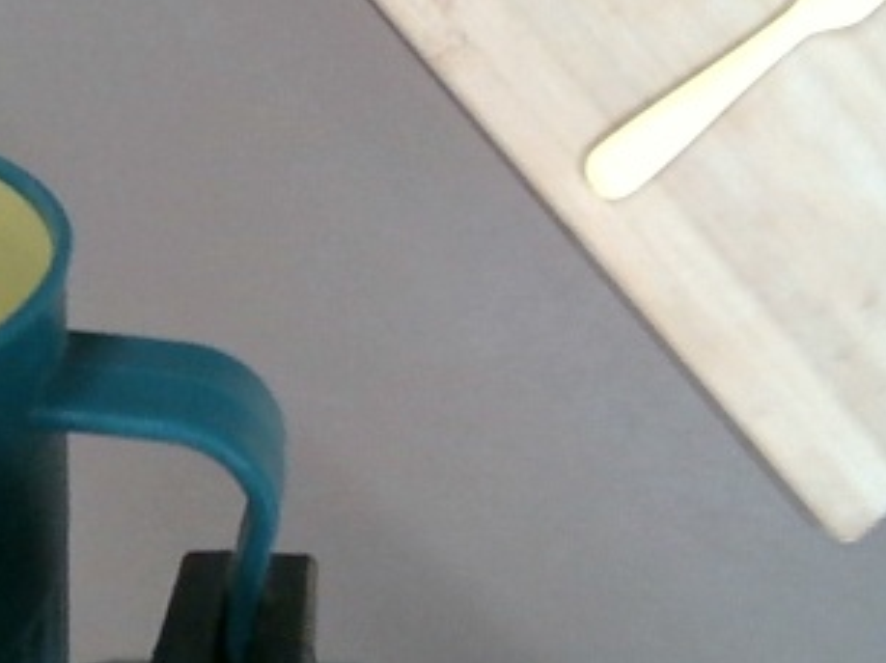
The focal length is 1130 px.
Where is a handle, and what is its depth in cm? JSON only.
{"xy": [650, 140], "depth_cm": 42.7}
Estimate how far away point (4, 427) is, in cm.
11.9
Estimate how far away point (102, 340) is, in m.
0.134
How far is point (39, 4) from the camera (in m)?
0.429
